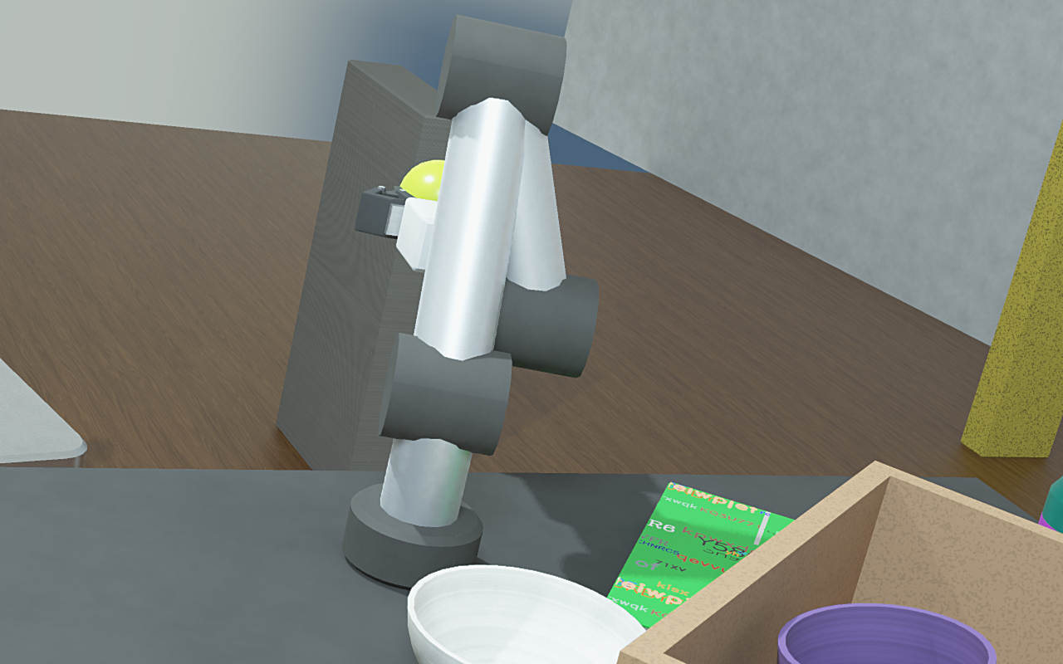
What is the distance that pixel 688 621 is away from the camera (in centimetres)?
77.8

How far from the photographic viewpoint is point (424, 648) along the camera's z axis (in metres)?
0.983

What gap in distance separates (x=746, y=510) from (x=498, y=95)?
1.080 ft

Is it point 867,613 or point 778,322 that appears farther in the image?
point 778,322

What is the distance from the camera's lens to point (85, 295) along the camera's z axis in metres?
4.009

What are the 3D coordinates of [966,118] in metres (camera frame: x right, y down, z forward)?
(1.137, -0.559, 5.209)

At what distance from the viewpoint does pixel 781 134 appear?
5.727m

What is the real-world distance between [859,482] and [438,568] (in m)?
0.273

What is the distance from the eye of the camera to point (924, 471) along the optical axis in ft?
13.616

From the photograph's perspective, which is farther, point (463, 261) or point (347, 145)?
point (347, 145)

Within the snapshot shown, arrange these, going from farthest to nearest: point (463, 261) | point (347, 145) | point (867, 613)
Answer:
point (347, 145) → point (463, 261) → point (867, 613)

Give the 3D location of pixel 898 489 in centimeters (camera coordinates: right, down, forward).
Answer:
(18.2, 7.8, 98.4)

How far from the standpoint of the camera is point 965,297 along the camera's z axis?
5.227 meters

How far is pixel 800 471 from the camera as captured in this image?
13.060ft

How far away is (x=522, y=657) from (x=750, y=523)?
0.808 ft

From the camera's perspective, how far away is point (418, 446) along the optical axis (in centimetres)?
111.9

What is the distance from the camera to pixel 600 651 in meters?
1.057

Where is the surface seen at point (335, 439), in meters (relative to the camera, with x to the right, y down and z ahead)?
(-0.330, 0.181, 3.357)

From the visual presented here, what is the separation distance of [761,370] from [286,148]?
161.0 cm

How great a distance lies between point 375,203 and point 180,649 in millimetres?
409

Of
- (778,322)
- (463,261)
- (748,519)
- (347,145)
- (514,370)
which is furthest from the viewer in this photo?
(778,322)

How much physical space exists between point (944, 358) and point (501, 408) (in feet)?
13.131

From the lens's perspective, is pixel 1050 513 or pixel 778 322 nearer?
pixel 1050 513
